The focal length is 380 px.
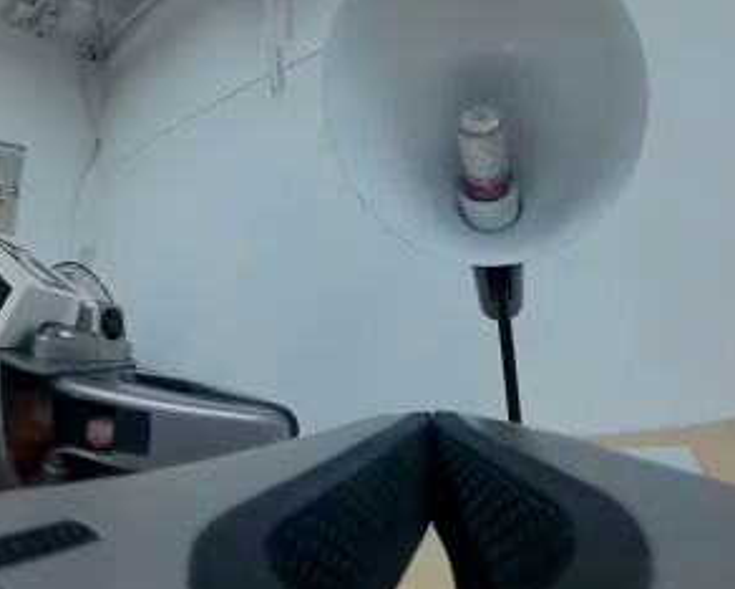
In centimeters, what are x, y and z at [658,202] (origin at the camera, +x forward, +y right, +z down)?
(76.2, 72.5, -21.3)

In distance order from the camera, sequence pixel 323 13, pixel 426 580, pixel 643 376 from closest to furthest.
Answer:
pixel 426 580, pixel 643 376, pixel 323 13

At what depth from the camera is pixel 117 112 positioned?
2.184 metres

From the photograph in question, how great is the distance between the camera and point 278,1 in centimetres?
144.6

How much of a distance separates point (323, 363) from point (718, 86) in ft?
4.824

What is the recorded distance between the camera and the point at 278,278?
141.5 centimetres

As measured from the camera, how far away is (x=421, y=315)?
112.4cm

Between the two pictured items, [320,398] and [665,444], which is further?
[320,398]

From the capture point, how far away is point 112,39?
2.102 meters

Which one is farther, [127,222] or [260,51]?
[127,222]

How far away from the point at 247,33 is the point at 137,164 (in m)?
0.995

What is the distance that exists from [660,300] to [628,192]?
292 mm

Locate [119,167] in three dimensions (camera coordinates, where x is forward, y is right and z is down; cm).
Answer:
(211.2, -154.7, -71.7)

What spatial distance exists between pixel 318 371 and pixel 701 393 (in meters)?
1.151

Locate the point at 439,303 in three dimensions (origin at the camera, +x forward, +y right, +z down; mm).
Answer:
(1094, 206, 28)

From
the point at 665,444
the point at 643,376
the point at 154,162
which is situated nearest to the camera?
the point at 665,444

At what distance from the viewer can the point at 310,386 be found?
135.5 cm

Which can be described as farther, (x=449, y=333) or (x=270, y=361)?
(x=270, y=361)

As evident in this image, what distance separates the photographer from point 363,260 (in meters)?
1.221

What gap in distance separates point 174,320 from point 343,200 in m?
1.072

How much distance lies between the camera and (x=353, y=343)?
1.252 m

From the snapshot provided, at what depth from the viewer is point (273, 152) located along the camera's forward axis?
1.426 m

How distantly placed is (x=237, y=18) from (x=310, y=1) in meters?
0.480
